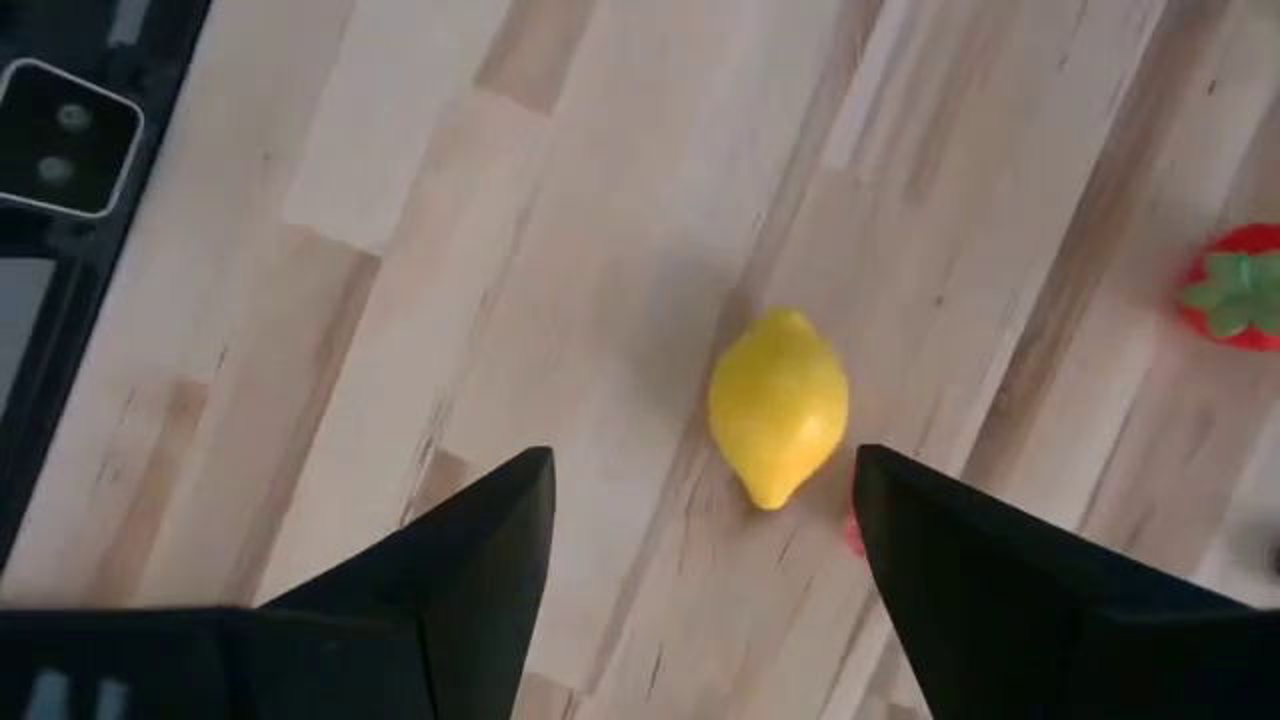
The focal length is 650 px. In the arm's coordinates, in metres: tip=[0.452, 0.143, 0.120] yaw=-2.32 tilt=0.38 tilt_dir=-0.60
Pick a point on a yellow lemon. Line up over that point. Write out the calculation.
Yellow lemon: pixel (781, 387)
Spot straight below the gripper: (700, 422)
Gap right in the image ~ 0.023 m
Gap up in the image ~ 0.013 m
Image right, in the arm's axes = (cos(yaw), sin(yaw)) = (cos(-2.32), sin(-2.32)) = (-0.681, -0.732)
Image up, in the arm's axes = (-sin(yaw), cos(yaw)) = (0.732, -0.681)
Move = gap right * image right + gap up * image up = 0.023 * (-0.681, -0.732) + 0.013 * (0.732, -0.681) = (-0.006, -0.026) m
Goal = tip + move = (0.452, 0.143) + (-0.006, -0.026) = (0.446, 0.117) m
Length of the move = sqrt((-0.006)**2 + (-0.026)**2) = 0.027 m
Lined up to begin with (within 0.02 m)? 0.027 >= 0.02, so no
